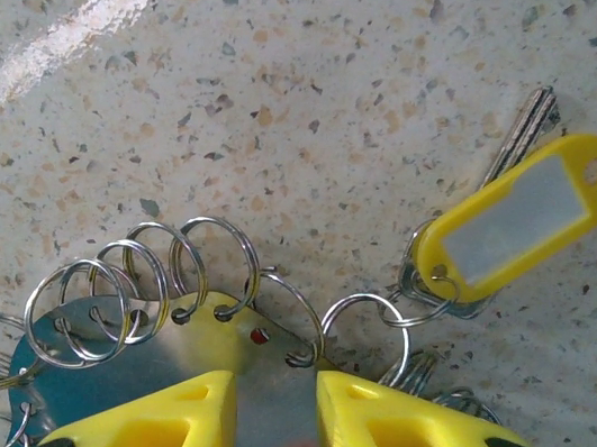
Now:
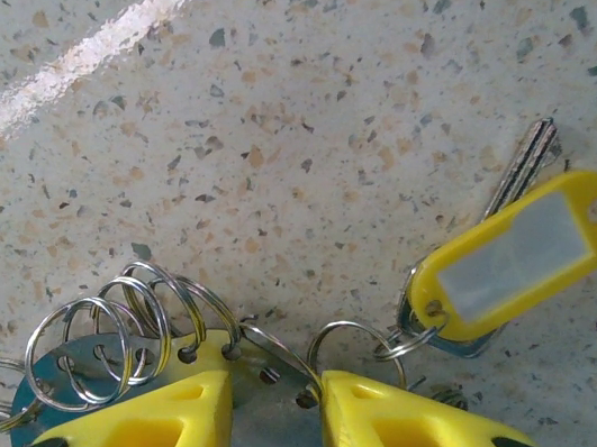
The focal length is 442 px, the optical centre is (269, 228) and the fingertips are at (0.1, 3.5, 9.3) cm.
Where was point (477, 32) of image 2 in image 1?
out of view
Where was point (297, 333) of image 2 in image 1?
[298, 291]
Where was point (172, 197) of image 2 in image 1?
[181, 154]
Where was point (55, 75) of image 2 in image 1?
[68, 28]
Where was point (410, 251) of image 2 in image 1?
[411, 213]
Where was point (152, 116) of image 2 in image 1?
[164, 72]
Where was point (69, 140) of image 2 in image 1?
[80, 95]
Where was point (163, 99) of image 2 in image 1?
[175, 55]
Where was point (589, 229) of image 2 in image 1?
[585, 190]
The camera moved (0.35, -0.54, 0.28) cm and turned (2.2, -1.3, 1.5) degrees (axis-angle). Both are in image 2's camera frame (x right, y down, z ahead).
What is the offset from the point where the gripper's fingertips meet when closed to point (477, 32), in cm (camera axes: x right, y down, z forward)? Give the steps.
In image 1: out of view, so can't triangulate
Depth: about 8.5 cm
Right of the camera = (x - centre x) * depth / focal length = (477 - 269) * 8.5 / 442 = 4.0 cm
Down from the camera = (y - centre y) * depth / focal length = (32 - 228) * 8.5 / 442 = -3.8 cm
From the fingertips = (right, down, depth) - fingertips = (4.0, -3.8, 8.5) - (0.1, 3.5, 9.3) = (3.9, -7.3, -0.8) cm
Is that point where the fingertips would close? no
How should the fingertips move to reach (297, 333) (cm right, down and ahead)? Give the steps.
In image 1: (298, 291)
Lens distortion: small
With the camera's turn undone = (298, 291) rotated by (-2.2, 1.3, -1.5) degrees = (310, 308)
Parallax in y = 308 - 333 = -25 px
Pixels from centre = 308 - 228 = 80 px
Depth = (focal length * move down - pixels from centre * move ahead) / parallax = (442 * (-0.54) - 80 * 0.28) / (-25) = (-238.68 - 22.4) / (-25) = -261.08 / (-25) = 10.4 cm
Right of the camera = (x - centre x) * depth / focal length = (297 - 269) * 10.4 / 442 = 0.7 cm
Down from the camera = (y - centre y) * depth / focal length = (333 - 228) * 10.4 / 442 = 2.5 cm
From the fingertips = (right, down, depth) - fingertips = (0.7, 2.5, 10.4) - (0.1, 3.5, 9.3) = (0.6, -1.0, 1.1) cm
Is that point where the fingertips would close? maybe
